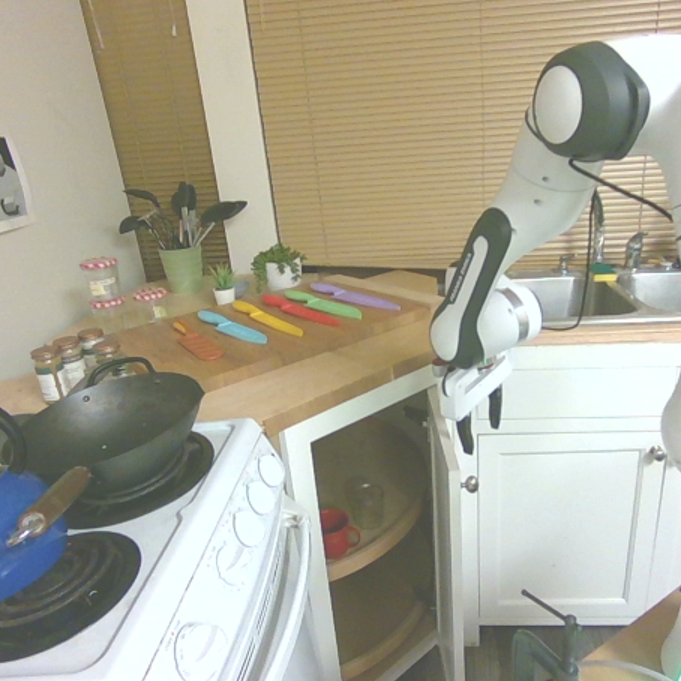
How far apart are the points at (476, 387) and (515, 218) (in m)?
0.371
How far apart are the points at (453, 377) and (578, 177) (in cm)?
39.8
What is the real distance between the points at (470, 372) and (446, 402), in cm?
6.6
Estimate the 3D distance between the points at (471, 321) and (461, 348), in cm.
4.6
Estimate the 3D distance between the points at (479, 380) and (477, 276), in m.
0.295
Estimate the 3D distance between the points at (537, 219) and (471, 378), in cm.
35.8
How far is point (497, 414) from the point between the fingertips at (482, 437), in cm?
5.1
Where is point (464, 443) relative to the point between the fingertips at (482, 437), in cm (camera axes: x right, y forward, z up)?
-3.9, -3.6, -0.6
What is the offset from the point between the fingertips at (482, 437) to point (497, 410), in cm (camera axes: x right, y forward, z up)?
2.8, 0.1, 5.1
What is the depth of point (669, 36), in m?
0.558
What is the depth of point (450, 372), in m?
0.987
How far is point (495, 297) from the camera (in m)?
0.887
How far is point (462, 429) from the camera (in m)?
1.058
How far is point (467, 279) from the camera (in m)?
0.801
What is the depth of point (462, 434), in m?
1.066
